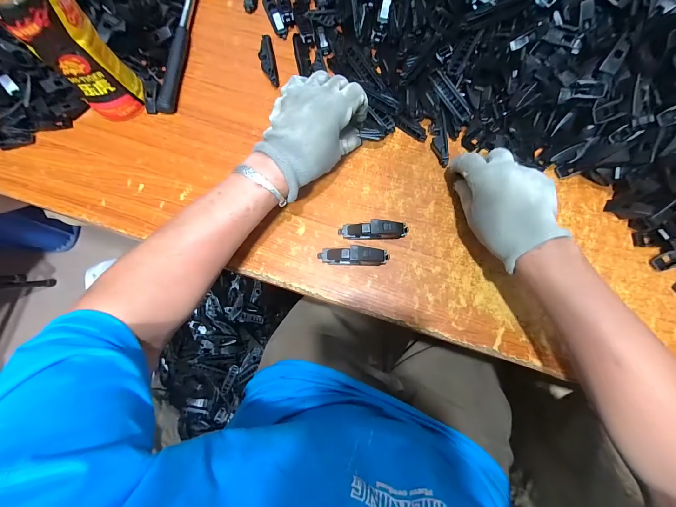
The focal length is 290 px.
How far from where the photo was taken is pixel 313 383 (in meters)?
0.390

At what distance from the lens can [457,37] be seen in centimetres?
37.0

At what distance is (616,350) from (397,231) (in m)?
0.218

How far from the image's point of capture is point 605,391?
0.791 feet

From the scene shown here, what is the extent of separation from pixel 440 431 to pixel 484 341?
141 mm

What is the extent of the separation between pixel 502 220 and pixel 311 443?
0.271 metres

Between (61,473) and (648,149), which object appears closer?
(61,473)

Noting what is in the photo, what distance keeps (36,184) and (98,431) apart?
1.256ft

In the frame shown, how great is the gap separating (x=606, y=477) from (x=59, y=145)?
76.9 cm

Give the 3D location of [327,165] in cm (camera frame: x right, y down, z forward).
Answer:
(-1.1, -9.8, 32.7)

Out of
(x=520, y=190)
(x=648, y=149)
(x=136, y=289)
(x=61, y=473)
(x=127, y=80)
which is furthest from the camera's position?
(x=127, y=80)

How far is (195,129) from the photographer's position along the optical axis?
39.9 cm

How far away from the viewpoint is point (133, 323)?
23.3 centimetres

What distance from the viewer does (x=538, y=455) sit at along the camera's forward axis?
43.3cm

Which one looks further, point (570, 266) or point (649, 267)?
point (649, 267)

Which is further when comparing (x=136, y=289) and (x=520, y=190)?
(x=520, y=190)

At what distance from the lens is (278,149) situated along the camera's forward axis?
293 millimetres

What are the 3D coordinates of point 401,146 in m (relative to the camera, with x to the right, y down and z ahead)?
(0.085, -0.143, 0.390)

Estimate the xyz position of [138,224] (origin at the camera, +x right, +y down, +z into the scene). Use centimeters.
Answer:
(-24.9, -3.6, 36.6)

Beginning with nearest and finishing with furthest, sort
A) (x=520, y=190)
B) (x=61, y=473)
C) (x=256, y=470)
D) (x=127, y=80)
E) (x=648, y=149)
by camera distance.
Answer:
(x=61, y=473), (x=256, y=470), (x=520, y=190), (x=648, y=149), (x=127, y=80)

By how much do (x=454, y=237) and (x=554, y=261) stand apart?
0.360ft

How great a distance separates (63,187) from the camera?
15.02 inches

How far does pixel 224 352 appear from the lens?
691 millimetres
